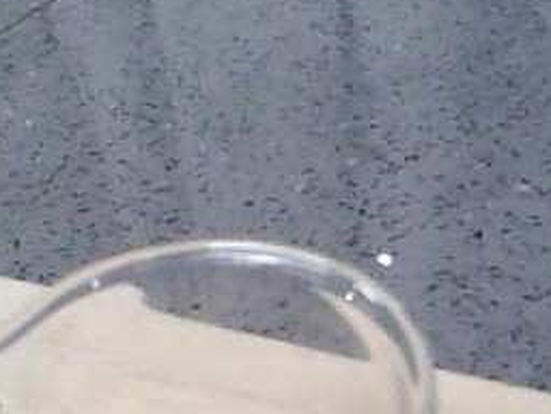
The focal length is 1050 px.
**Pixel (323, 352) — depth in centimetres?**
14.7 cm

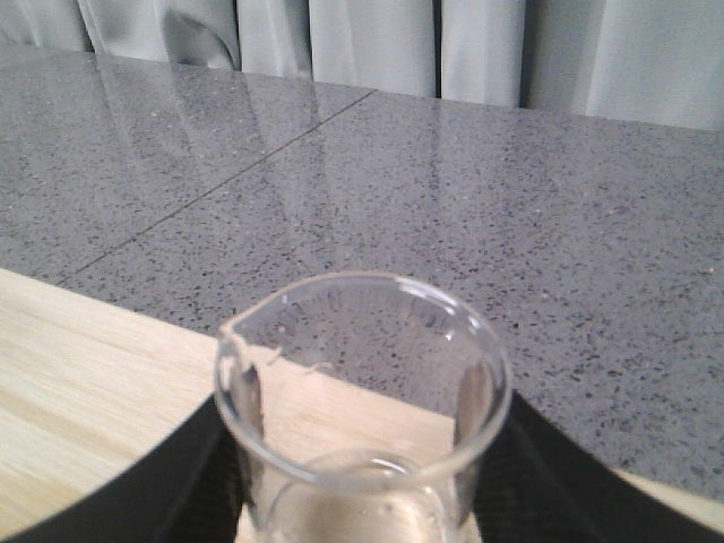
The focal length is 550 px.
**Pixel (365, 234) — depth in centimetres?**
27.7 cm

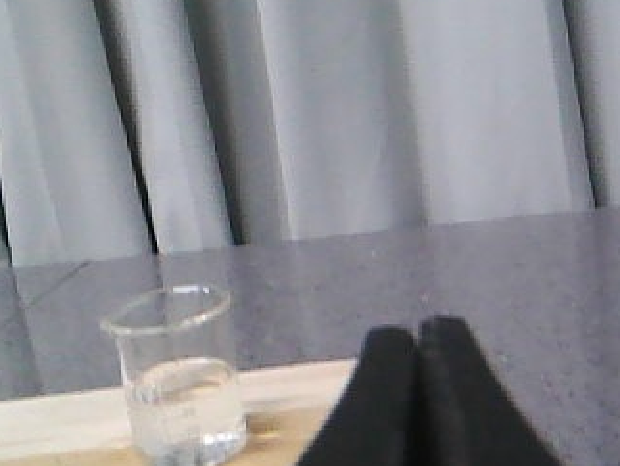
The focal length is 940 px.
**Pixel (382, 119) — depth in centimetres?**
75.8 cm

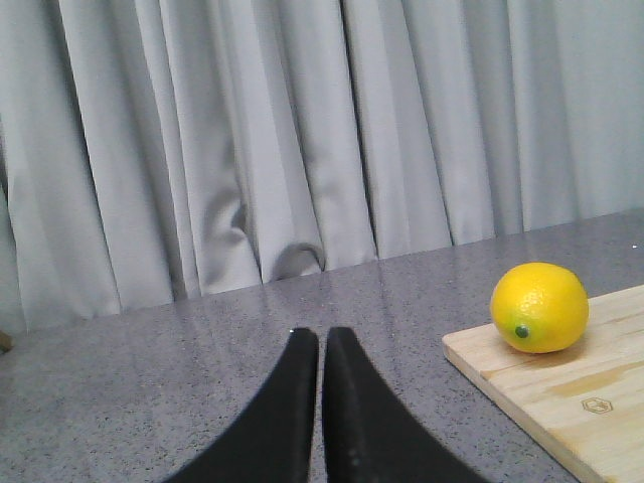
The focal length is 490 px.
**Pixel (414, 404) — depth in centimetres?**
36.9 cm

